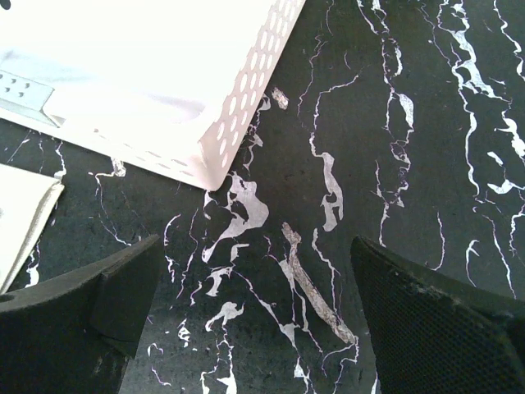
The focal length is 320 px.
In gripper-forward terms, how far away is the white perforated plastic basket located at (153, 85) from the tips? Roughly is fine.

13 centimetres

Is the target, the white perforated plastic basket located at (153, 85), left or right of where the fingers are?

left

